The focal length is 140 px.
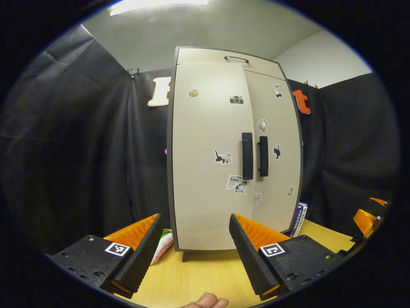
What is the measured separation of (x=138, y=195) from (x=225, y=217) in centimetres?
68.7

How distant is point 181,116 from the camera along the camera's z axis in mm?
374

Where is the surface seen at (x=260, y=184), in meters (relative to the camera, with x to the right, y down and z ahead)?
(0.188, 0.115, 0.420)

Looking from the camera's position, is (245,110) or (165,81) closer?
(245,110)

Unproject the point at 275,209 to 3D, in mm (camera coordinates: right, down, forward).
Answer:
(269, 237, 428)

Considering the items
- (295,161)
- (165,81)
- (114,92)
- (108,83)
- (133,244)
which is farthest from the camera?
(165,81)

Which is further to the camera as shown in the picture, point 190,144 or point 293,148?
point 293,148

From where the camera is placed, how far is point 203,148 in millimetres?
370

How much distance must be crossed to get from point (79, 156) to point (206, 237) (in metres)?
0.625

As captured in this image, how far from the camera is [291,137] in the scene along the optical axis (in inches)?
17.52

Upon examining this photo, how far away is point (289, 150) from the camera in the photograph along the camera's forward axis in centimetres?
44.1

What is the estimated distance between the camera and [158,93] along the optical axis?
2.822 ft

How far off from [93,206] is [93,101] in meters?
0.600

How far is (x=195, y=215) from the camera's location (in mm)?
360

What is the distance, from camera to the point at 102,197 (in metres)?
0.535

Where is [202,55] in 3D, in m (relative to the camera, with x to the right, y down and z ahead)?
(-0.001, -0.481, 0.442)

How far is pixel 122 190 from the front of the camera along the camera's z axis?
730mm

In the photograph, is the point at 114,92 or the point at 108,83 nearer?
the point at 108,83

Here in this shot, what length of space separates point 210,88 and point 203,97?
47 mm

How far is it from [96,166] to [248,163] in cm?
68.5

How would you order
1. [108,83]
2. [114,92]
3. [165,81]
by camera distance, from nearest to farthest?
[108,83], [114,92], [165,81]

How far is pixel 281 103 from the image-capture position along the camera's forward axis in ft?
1.470

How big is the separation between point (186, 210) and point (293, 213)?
448 millimetres
